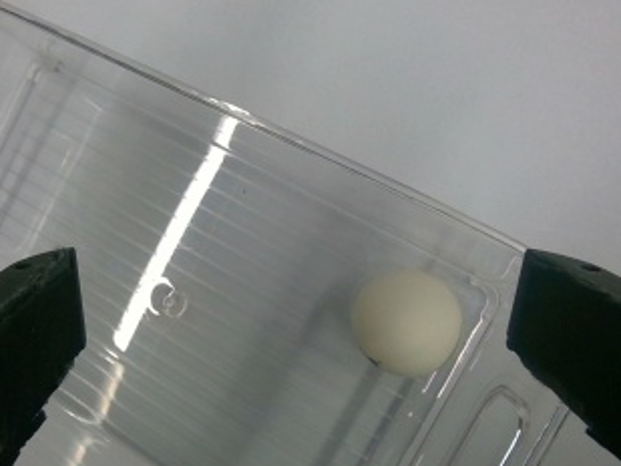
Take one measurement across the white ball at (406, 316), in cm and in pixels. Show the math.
Actual size ≈ 4.2 cm
Endpoints: (406, 272), (406, 376)
Apparent size = 376 − 272 = 104 px
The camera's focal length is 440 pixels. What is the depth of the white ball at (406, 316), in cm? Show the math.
Depth = focal length × actual size / apparent size = 440 × 4.2 / 104 = 17.8 cm
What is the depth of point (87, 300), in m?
0.22
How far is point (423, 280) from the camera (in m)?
0.17
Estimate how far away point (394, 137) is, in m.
0.20
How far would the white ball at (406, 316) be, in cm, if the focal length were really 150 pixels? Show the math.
Depth = focal length × actual size / apparent size = 150 × 4.2 / 104 = 6.1 cm
